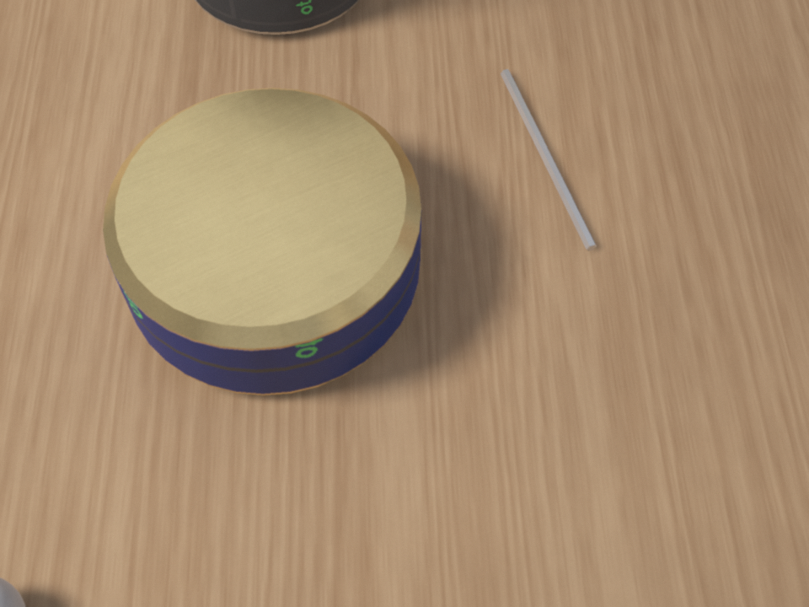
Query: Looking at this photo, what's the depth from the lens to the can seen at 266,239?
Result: about 27.0 centimeters
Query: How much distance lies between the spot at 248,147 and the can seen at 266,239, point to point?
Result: about 3.1 centimeters
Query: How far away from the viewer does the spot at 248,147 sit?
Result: about 28.5 centimeters
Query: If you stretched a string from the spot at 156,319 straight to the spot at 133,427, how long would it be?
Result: about 3.7 centimeters
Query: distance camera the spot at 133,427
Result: about 28.1 centimeters
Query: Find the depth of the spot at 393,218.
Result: about 27.3 centimeters
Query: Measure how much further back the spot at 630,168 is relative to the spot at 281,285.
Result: about 6.3 centimeters
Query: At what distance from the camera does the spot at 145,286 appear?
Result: about 26.3 centimeters
